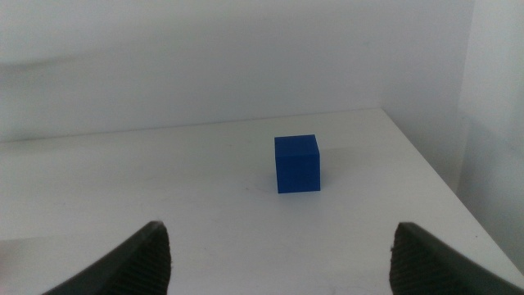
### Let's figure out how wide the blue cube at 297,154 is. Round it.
0.05 meters

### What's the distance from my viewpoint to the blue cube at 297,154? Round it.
0.43 meters

